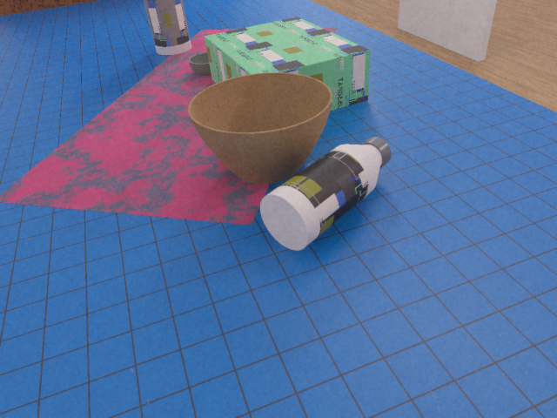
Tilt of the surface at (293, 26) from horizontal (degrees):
0
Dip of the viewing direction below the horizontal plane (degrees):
37
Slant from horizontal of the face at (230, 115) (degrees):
65
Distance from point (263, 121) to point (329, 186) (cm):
17.7
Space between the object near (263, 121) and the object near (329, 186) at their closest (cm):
2.0
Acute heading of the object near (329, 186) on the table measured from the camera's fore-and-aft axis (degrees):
46
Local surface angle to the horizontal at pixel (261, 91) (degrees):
72
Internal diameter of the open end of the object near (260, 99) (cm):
13.7
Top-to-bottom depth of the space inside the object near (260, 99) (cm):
7.2
